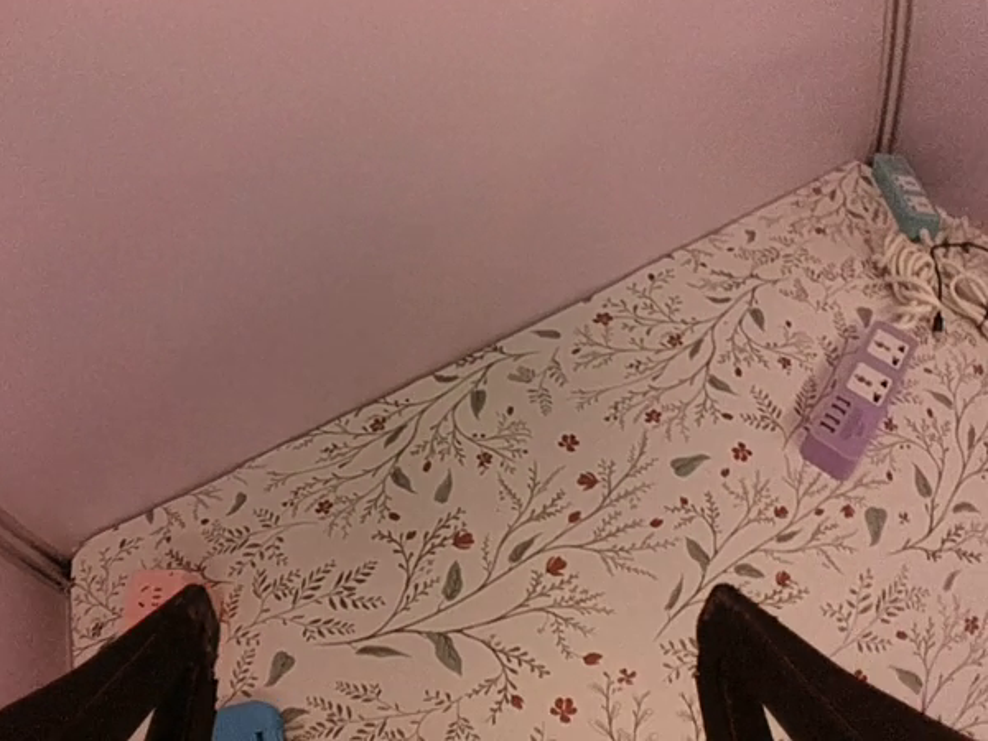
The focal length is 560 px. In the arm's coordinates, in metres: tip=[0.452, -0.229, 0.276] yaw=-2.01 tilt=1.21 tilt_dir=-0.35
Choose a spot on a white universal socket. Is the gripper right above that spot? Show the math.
White universal socket: at (873, 386)
Where the gripper would land: (561, 725)
Error right in the picture ≈ 0.286 m
Error up in the picture ≈ 0.202 m
Picture right, in the arm's axes = (cos(yaw), sin(yaw)) = (cos(-2.01), sin(-2.01)) = (-0.425, -0.905)
Picture up, in the arm's axes = (-sin(yaw), cos(yaw)) = (0.905, -0.425)
Move = error right × picture right + error up × picture up = 0.286 × (-0.425, -0.905) + 0.202 × (0.905, -0.425) = (0.061, -0.345) m
Goal = tip + move = (0.452, -0.229) + (0.061, -0.345) = (0.513, -0.574) m
Length of the move = √(0.061² + (-0.345)²) = 0.350 m
Lined up (within 0.02 m)? 0.350 ≥ 0.02, so no
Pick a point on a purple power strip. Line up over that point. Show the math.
Purple power strip: at (850, 415)
Where the gripper would land: (561, 725)
Error right in the picture ≈ 0.251 m
Error up in the picture ≈ 0.179 m
Picture right, in the arm's axes = (cos(yaw), sin(yaw)) = (cos(-2.01), sin(-2.01)) = (-0.425, -0.905)
Picture up, in the arm's axes = (-sin(yaw), cos(yaw)) = (0.905, -0.425)
Move = error right × picture right + error up × picture up = 0.251 × (-0.425, -0.905) + 0.179 × (0.905, -0.425) = (0.055, -0.303) m
Goal = tip + move = (0.452, -0.229) + (0.055, -0.303) = (0.507, -0.532) m
Length of the move = √(0.055² + (-0.303)²) = 0.308 m
Lined up before the move (within 0.02 m)? 0.308 ≥ 0.02, so no
